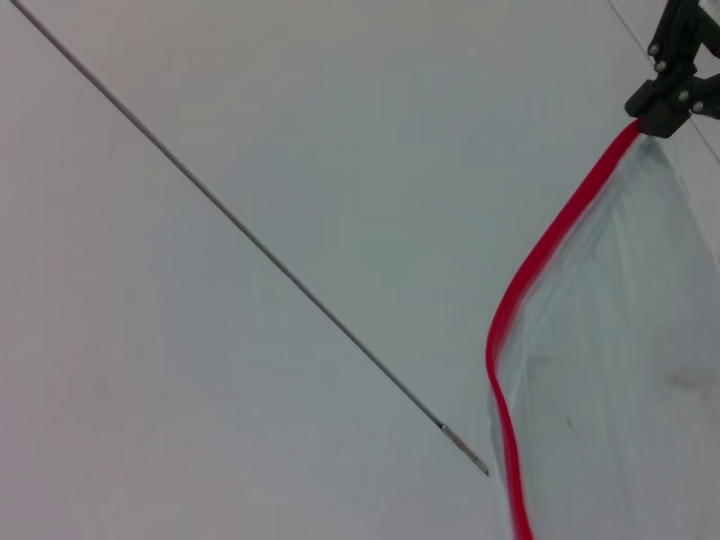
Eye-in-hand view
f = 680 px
Query: Estimate the distance from the camera to the point at x=206, y=137. Give it in m.
Result: 0.376
Query: Estimate the distance from the camera to the point at x=154, y=63. Give it in m.
Result: 0.367
Query: Estimate the distance from the camera to the point at x=65, y=122. Give it in m.
Result: 0.341
